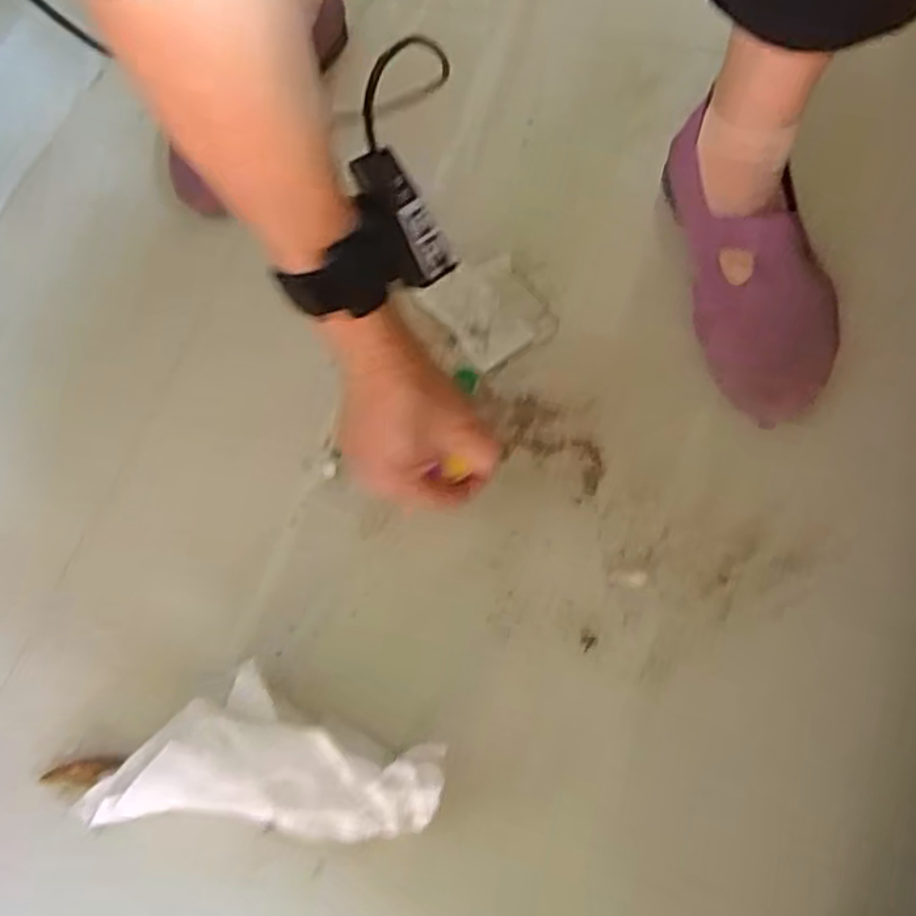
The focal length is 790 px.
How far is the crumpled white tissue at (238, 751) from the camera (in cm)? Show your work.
Endpoints: (88, 789), (437, 811)
Physical span ≈ 18.6 cm
Span in the image = √((437 − 88)² + (811 − 789)²) = 350 px
Depth = focal length × physical span ÷ span in the image = 790 × 18.6 ÷ 350 = 42.0 cm
